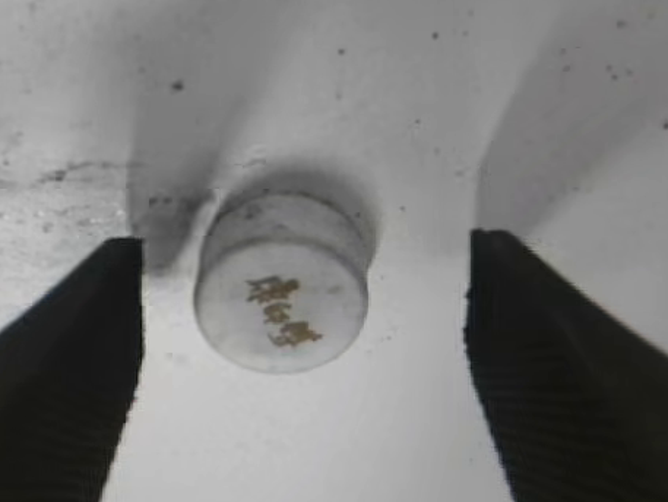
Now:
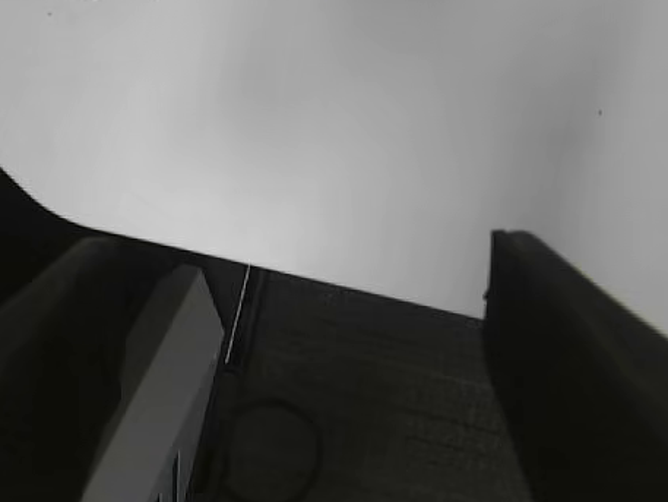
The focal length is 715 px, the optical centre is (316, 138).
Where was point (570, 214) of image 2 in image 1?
out of view
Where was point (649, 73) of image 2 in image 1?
out of view
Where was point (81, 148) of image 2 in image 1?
out of view
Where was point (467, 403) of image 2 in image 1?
hidden
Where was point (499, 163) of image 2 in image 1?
out of view
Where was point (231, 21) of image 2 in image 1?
[192, 434]
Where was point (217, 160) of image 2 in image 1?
out of view
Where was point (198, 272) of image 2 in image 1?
hidden
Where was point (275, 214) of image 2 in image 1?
out of view
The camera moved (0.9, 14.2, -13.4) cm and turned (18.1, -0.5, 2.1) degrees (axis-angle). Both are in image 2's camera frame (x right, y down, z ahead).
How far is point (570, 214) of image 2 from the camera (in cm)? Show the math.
Match in image 1: out of view, so can't triangulate
Estimated depth: about 26.2 cm
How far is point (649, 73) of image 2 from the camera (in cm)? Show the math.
Match in image 1: out of view, so can't triangulate
Estimated depth: about 25.4 cm
